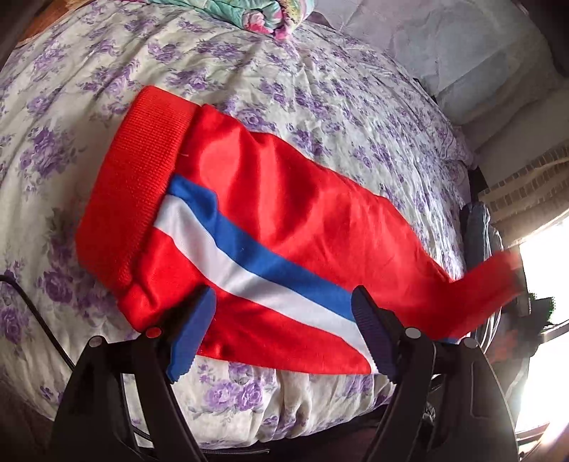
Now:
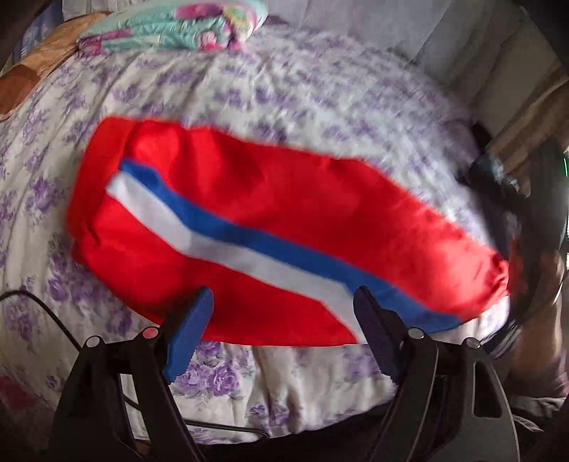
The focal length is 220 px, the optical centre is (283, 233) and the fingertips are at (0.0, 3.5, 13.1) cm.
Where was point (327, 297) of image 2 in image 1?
[346, 335]
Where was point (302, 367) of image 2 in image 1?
[312, 382]
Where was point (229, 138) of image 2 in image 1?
[291, 147]
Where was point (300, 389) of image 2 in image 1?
[310, 402]
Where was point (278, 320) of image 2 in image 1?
[303, 350]
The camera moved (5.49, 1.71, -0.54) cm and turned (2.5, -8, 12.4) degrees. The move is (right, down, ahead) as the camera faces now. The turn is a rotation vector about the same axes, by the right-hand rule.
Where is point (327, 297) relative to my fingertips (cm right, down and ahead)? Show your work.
Match in image 1: (346, 335)
Lens distortion: too large to triangulate
Estimated depth ≈ 15.5 cm
Right of the camera ≈ 3.3 cm
Down from the camera ≈ 4.7 cm
From the fingertips = (right, down, depth) − fingertips = (3.3, 4.7, 15.5) − (0.0, 3.5, 13.1) = (3.3, 1.2, 2.4) cm
If I closed now, would that point be between the fingertips? no
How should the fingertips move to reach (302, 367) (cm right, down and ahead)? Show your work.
Match in image 1: (312, 382)
Lens distortion: too large to triangulate
Estimated depth ≈ 13.7 cm
Right of the camera ≈ 1.4 cm
Down from the camera ≈ 9.7 cm
From the fingertips = (right, down, depth) − fingertips = (1.4, 9.7, 13.7) − (0.0, 3.5, 13.1) = (1.4, 6.2, 0.6) cm
If I closed now, would that point be between the fingertips? no
